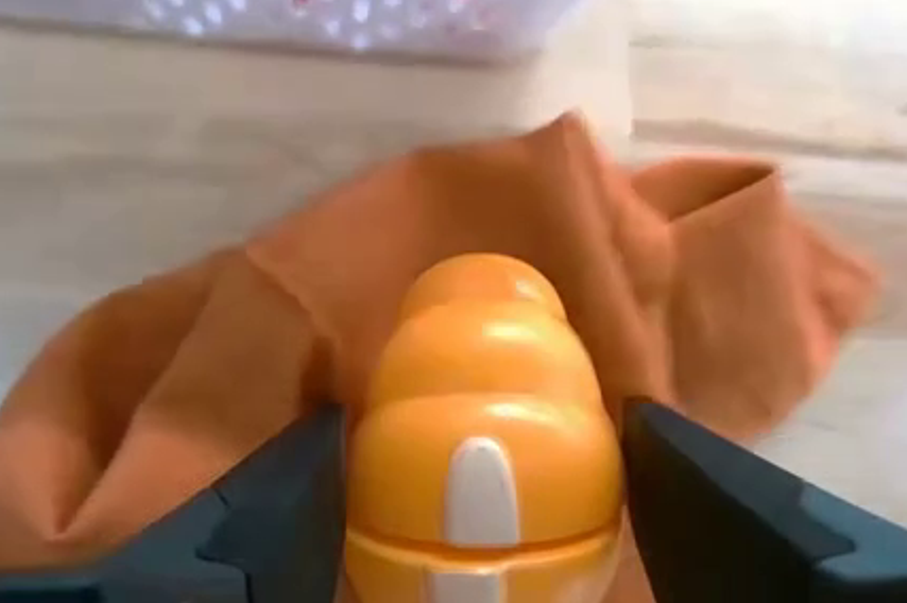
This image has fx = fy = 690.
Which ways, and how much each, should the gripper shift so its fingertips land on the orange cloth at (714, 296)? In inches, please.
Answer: 2.0 inches to the right, 0.2 inches up and 1.7 inches forward in the gripper frame.
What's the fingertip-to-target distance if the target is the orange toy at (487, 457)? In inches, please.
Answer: Close to 0.8 inches.
